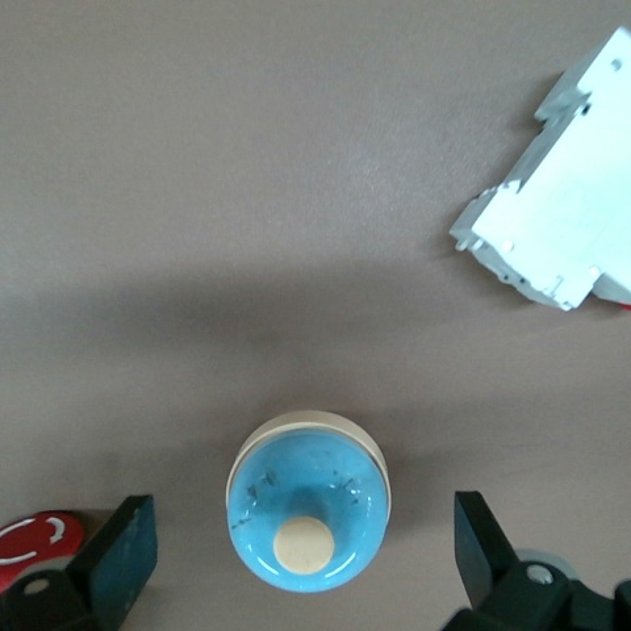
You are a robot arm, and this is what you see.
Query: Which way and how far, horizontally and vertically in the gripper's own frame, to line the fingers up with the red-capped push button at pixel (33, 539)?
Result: Left 10.3 centimeters; down 2.6 centimeters
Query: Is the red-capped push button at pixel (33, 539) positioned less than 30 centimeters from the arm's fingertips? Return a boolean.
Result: True
